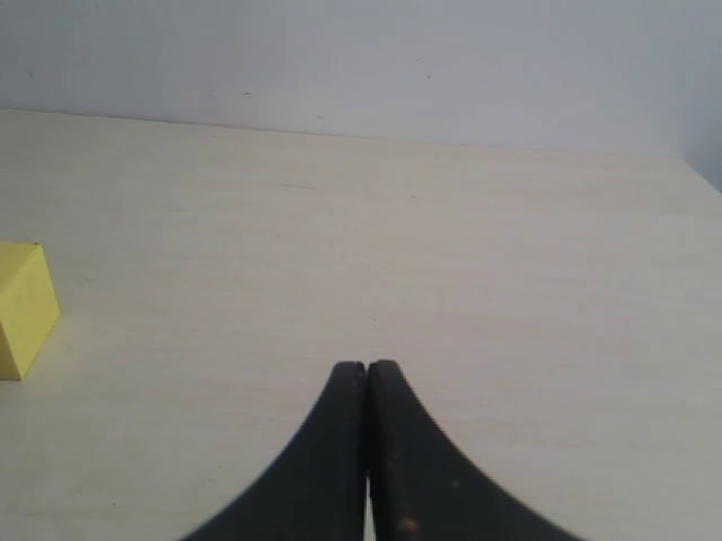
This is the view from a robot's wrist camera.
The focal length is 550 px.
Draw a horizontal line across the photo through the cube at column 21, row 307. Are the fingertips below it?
Yes.

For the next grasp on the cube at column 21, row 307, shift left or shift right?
The cube at column 21, row 307? left.

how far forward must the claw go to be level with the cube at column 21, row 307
0.180 metres along the approach axis.

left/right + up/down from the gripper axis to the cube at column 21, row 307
Shift 0.186 metres to the left and 0.065 metres down.

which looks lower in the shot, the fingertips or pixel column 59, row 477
Pixel column 59, row 477 is lower in the shot.

